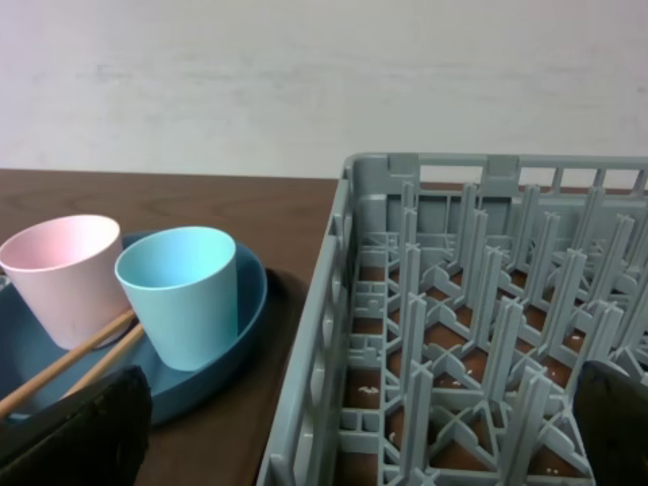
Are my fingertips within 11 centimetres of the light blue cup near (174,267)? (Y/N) N
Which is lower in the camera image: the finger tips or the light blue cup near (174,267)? the finger tips
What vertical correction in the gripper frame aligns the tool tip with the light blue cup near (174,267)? 7.8 centimetres down
